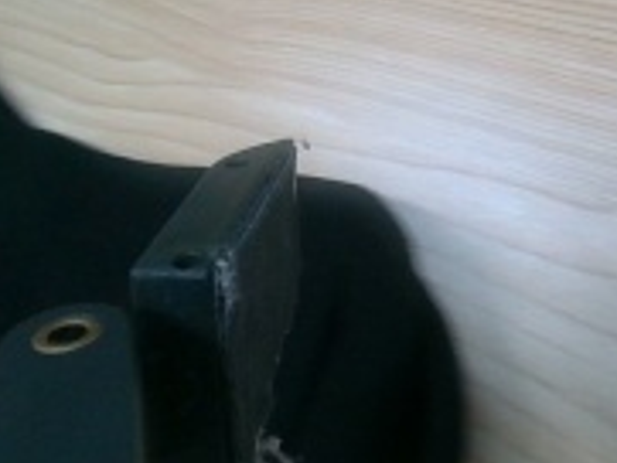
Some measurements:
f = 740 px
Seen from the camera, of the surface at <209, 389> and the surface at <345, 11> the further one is the surface at <345, 11>.
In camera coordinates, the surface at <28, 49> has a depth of 27.0 cm.
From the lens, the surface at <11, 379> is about 6.9 cm away.
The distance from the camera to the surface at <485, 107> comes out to 18.8 cm.
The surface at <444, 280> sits 17.1 cm from the camera.
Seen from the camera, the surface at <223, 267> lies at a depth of 7.4 cm.
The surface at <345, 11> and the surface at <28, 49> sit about 11.8 cm from each other.
